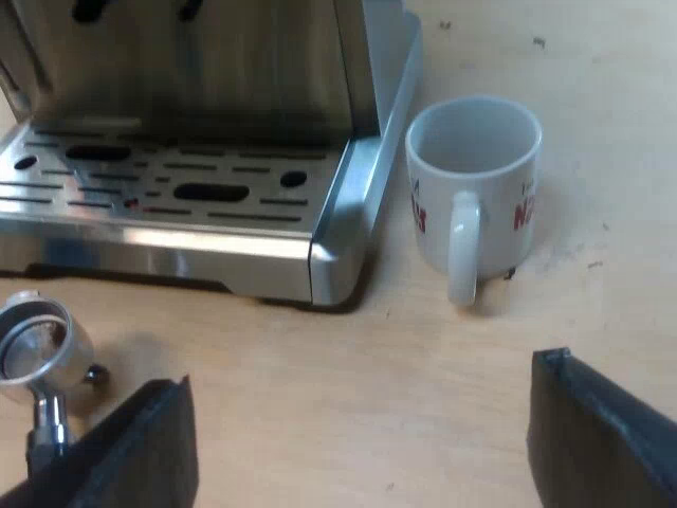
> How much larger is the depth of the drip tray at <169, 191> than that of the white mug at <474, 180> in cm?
8.9 centimetres, approximately.
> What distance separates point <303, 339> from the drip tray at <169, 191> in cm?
Best guess: 14.4 centimetres.
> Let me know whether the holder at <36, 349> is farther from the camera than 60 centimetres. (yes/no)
No
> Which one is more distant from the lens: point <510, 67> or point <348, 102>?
That would be point <510, 67>.
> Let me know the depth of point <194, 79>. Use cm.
Around 47.7 centimetres.
